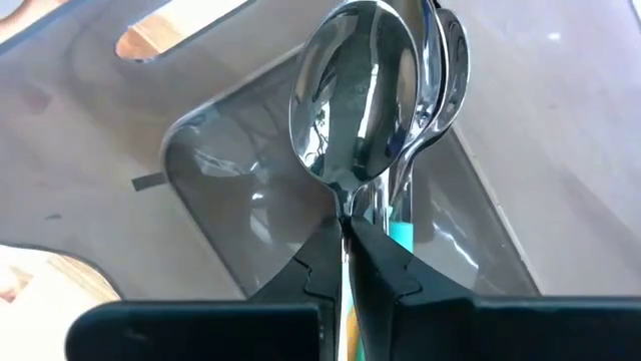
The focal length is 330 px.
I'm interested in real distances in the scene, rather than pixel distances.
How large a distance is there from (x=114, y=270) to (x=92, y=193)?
1.45 inches

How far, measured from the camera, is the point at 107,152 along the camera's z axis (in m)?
0.145

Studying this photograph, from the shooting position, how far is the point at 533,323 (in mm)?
34

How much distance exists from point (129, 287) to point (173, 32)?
4.62 inches

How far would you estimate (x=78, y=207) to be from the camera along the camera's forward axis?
14.6 centimetres

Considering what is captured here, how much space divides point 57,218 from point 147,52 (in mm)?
85

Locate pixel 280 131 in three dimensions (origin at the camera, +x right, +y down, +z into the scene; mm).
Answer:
(-17, -21, 147)

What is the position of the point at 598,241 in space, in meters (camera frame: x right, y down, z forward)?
(0.136, 0.031, 0.157)

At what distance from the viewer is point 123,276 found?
15.0 cm

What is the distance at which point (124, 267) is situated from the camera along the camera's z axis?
150 millimetres

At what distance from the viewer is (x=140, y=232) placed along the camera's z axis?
0.149 m

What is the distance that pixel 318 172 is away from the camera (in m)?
0.102

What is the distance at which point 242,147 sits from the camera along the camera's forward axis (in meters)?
0.147

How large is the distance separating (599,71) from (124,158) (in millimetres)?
221
